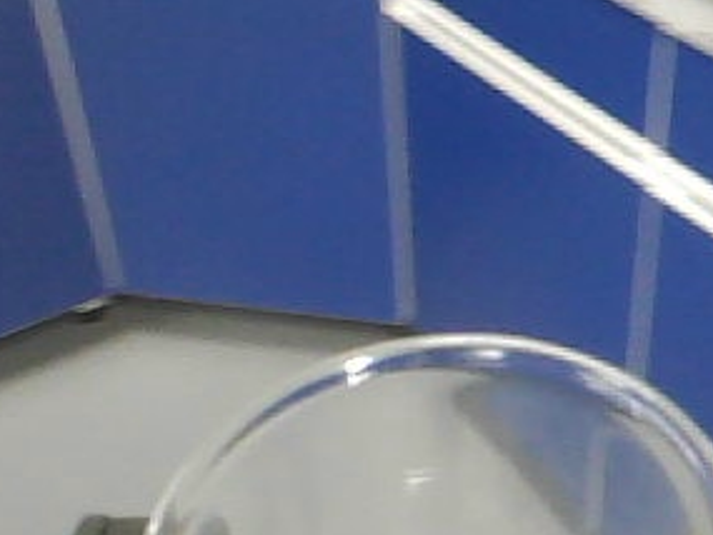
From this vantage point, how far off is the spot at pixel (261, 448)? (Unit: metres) 0.123
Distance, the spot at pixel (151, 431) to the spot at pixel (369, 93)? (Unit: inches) 19.7
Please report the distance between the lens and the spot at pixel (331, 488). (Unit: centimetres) 12.9
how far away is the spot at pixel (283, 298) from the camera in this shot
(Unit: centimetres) 154.4
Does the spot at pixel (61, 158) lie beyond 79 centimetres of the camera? yes
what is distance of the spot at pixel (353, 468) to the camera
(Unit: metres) 0.130
